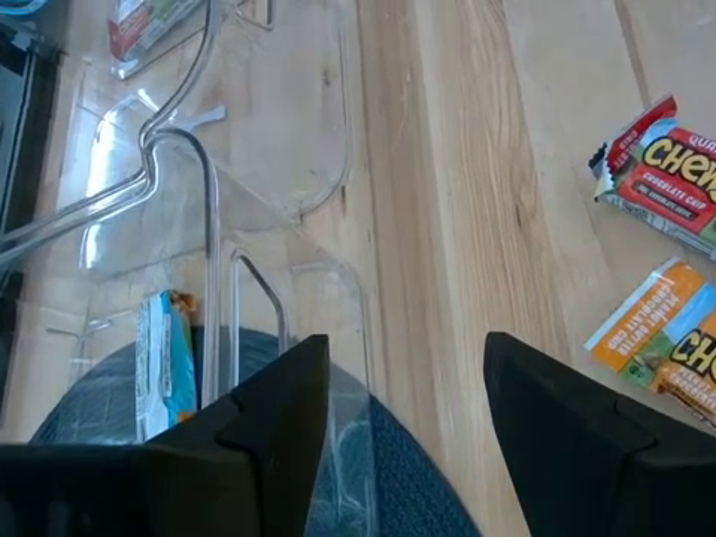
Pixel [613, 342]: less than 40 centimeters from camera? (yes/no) Yes
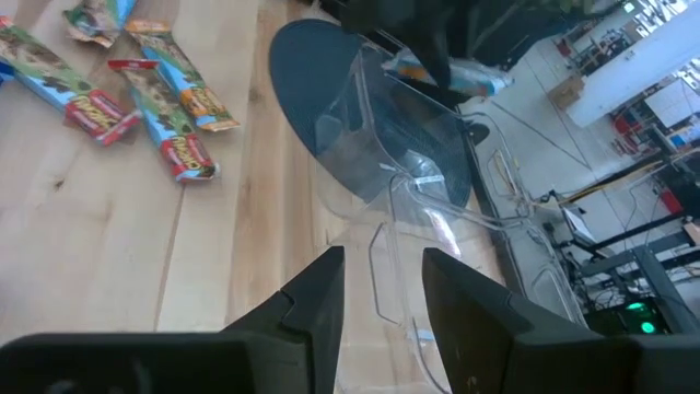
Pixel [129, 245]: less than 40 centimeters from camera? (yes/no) Yes
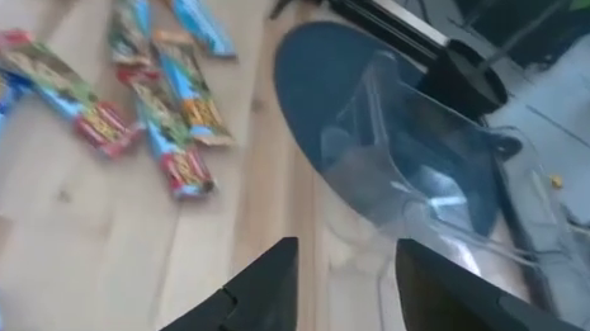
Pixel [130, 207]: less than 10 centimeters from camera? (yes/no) No
